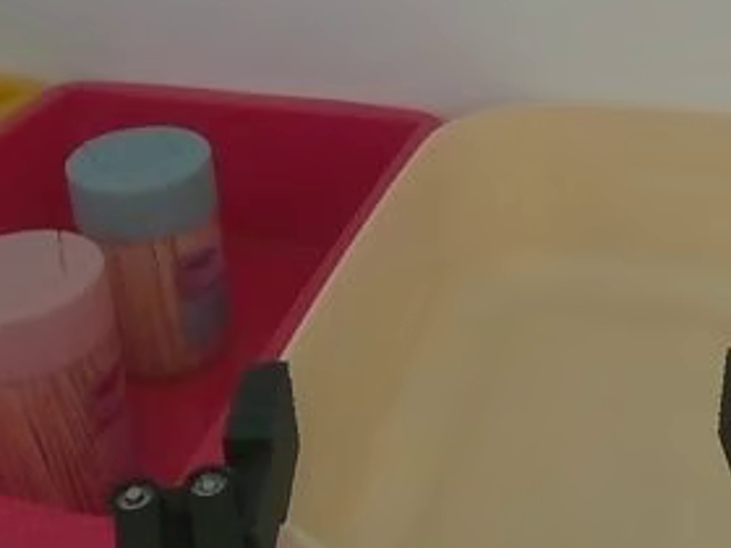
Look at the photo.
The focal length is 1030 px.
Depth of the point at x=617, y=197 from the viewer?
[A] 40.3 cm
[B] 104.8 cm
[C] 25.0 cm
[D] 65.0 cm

[A] 40.3 cm

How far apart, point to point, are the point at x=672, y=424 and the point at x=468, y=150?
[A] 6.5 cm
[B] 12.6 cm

[B] 12.6 cm

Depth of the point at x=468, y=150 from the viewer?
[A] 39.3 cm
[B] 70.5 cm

[A] 39.3 cm

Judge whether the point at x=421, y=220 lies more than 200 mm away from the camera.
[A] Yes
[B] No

[A] Yes

